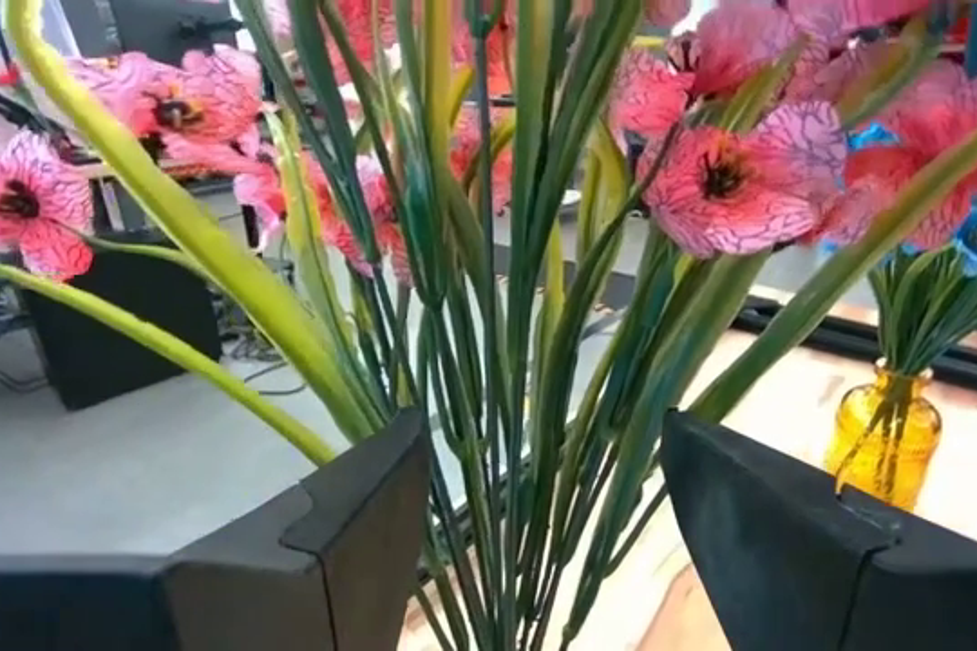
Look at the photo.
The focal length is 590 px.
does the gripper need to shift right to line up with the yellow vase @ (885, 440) yes
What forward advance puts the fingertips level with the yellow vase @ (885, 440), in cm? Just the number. 26.2
